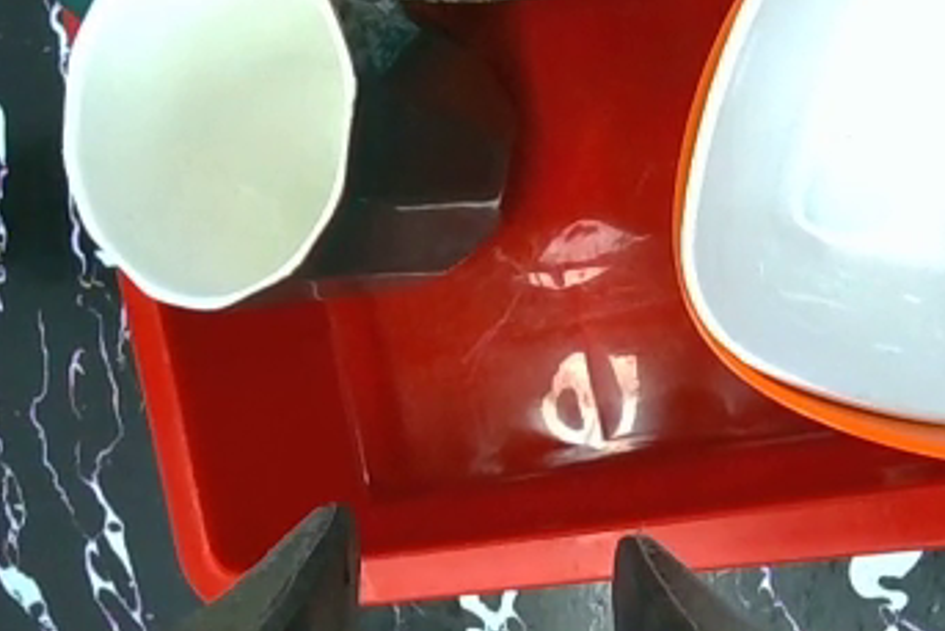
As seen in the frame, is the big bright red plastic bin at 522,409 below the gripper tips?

no

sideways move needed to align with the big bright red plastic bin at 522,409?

0.5 inches to the right

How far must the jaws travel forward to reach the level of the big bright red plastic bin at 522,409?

5.5 inches

